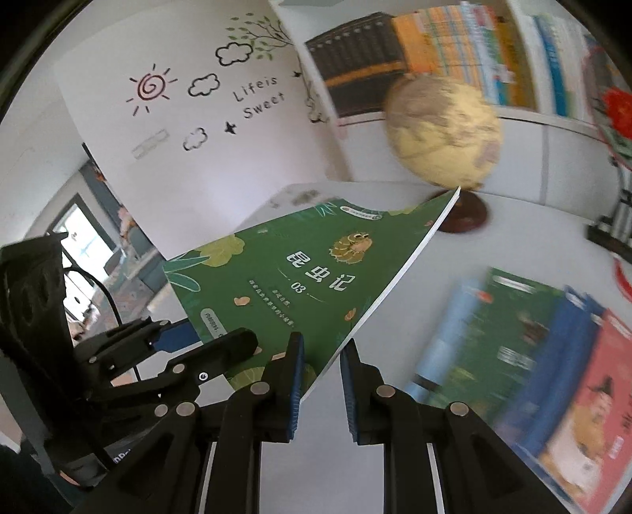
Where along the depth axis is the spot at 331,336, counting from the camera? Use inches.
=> 5.0 in
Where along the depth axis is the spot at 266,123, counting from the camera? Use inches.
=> 58.2 in
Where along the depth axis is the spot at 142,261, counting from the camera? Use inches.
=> 50.6 in
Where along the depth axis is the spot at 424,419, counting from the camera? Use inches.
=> 2.6 in
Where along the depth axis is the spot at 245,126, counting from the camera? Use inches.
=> 54.4 in
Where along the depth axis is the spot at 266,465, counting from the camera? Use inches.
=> 8.8 in
